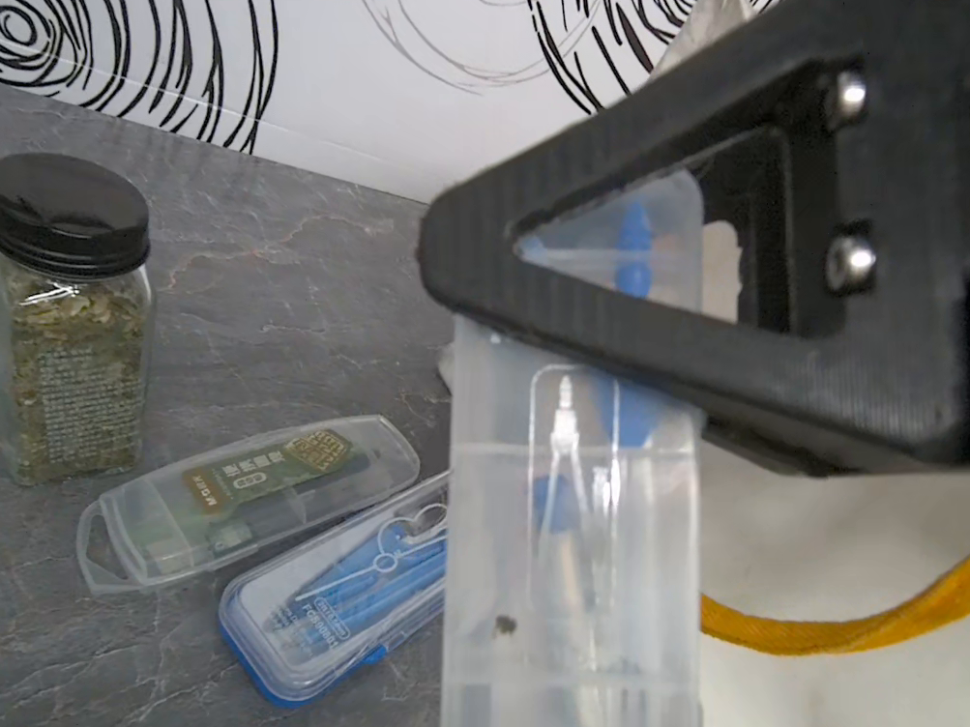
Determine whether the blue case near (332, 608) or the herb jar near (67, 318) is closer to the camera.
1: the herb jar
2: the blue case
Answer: 1: the herb jar
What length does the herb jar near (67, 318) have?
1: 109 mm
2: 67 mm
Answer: 1: 109 mm
